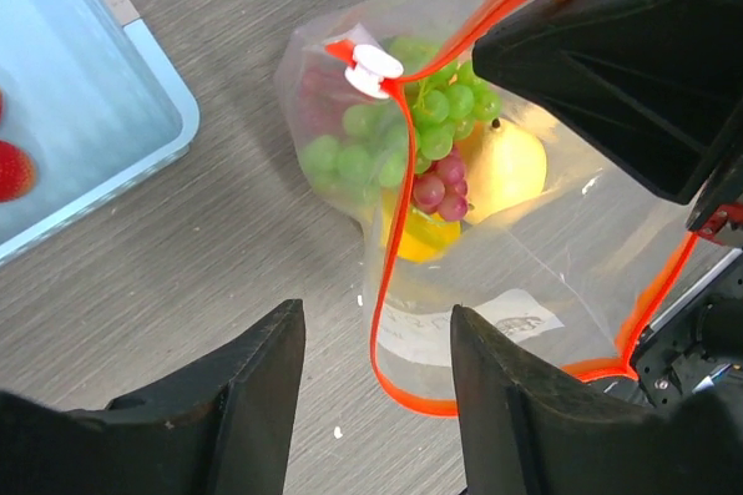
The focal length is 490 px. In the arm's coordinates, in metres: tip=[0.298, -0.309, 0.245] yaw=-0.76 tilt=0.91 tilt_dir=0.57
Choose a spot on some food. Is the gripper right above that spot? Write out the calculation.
Food: pixel (10, 173)
Where the gripper would land: (288, 276)
Offset right in the picture ≈ -0.165 m
Offset up in the picture ≈ 0.061 m
Picture right, in the arm's axes = (cos(yaw), sin(yaw)) = (cos(-0.76), sin(-0.76)) = (0.725, -0.689)
Picture up, in the arm's axes = (-sin(yaw), cos(yaw)) = (0.689, 0.725)
Move = offset right * picture right + offset up * picture up = -0.165 * (0.725, -0.689) + 0.061 * (0.689, 0.725) = (-0.078, 0.158) m
New position = tip + move = (0.298, -0.309) + (-0.078, 0.158) = (0.220, -0.151) m
Distance to move = sqrt((-0.078)^2 + 0.158^2) = 0.176 m
Lined up (within 0.02 m)? 0.176 >= 0.02, so no
